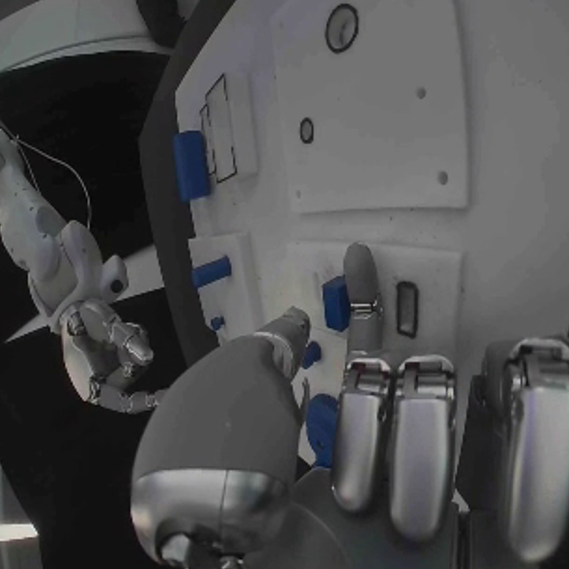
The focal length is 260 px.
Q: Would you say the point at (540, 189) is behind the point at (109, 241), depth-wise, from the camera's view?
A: nope
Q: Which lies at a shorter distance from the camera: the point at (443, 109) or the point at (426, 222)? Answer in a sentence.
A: The point at (443, 109) and the point at (426, 222) differ in depth, and the closer of them is the point at (443, 109).
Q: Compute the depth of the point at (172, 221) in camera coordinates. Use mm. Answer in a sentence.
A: From the viewpoint of this photo, the point at (172, 221) is 459 millimetres away.
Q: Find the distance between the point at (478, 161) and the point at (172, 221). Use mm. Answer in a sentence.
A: The real-world distance between the point at (478, 161) and the point at (172, 221) is approximately 477 millimetres.
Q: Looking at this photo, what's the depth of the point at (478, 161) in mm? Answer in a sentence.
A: The distance between the lens and the point at (478, 161) is 82 millimetres.
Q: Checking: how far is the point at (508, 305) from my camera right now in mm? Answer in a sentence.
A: By my estimate, the point at (508, 305) is 82 millimetres from the camera.
